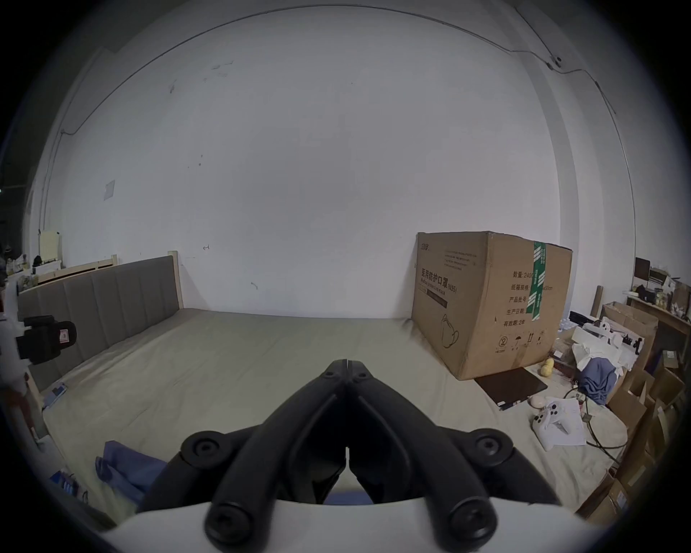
From this vantage point, how far off is the surface at (272, 224)? A rough figure will do. Answer: about 1059 mm
Give me the depth of the surface at (433, 145). A rough figure will do. Answer: about 977 mm
Depth of the surface at (438, 170) from the viewer? A rough figure will do. Answer: about 1009 mm
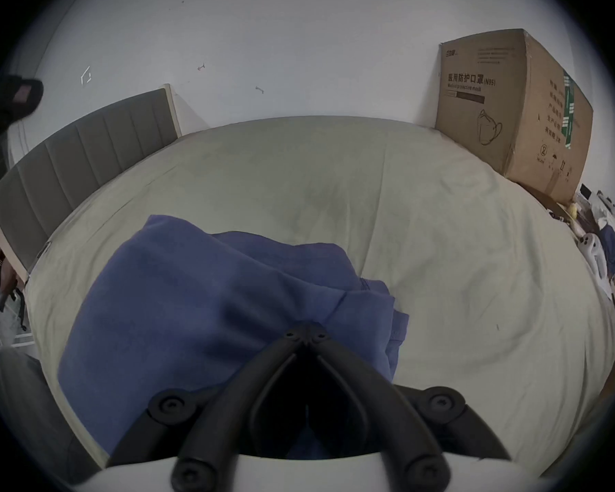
From this vantage point, how far off is the surface at (451, 372)? A rough figure will do. Answer: about 88 mm
Give me the depth of the surface at (342, 294). A rough figure will do. Answer: about 119 mm
Depth of the surface at (258, 181) from the viewer? A rough figure will do. Answer: about 282 mm
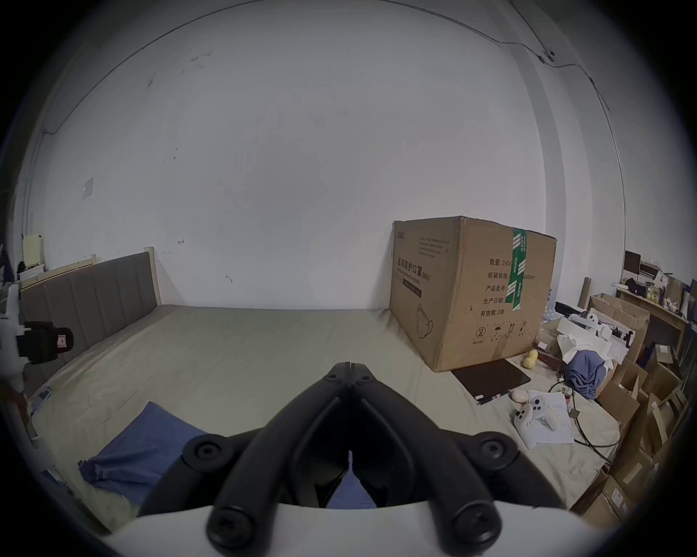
From this vantage point, how far off is the surface at (305, 316)? A rough figure will do. Answer: about 1018 mm
Give me the depth of the surface at (350, 291). A rough figure will do. Answer: about 1146 mm
Depth of the surface at (288, 251) from the viewer? A rough figure will do. Answer: about 1059 mm
